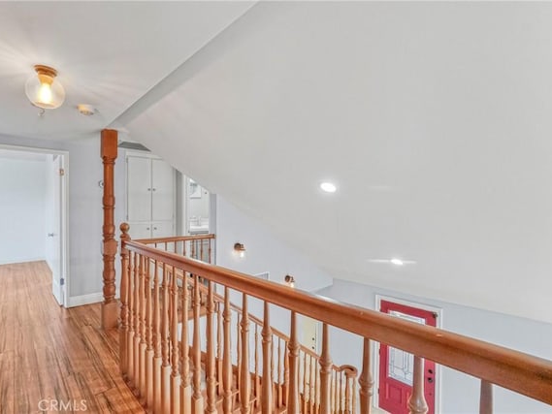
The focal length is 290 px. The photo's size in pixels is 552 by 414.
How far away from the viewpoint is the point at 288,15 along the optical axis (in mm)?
1408

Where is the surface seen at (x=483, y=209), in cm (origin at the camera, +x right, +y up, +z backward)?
(146, -2, -210)

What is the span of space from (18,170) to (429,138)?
758 centimetres

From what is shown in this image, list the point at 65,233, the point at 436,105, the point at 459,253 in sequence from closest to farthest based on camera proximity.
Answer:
the point at 436,105, the point at 459,253, the point at 65,233

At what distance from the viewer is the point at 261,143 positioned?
2422 millimetres

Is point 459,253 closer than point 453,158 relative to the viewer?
No

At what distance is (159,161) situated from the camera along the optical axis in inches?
180

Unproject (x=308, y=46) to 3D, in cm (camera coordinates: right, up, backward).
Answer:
(17, 83, -151)

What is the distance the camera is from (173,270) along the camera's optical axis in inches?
59.2

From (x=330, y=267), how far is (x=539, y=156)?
11.5ft

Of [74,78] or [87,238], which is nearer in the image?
[74,78]

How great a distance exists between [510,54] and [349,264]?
335cm

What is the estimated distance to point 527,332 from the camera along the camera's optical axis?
349cm

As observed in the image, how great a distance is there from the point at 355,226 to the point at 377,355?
235 centimetres

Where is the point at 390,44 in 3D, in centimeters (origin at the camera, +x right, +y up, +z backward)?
(54, 77, -140)

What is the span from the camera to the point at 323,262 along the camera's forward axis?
4.74 m

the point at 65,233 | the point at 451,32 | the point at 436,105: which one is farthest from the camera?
the point at 65,233

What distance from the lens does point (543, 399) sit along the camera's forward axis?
1.67 ft

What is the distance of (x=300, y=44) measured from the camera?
1510mm

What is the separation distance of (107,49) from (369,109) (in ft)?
4.81

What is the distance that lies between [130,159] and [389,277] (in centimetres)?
403

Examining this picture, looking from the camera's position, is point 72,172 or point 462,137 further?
point 72,172

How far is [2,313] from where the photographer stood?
3.29 metres
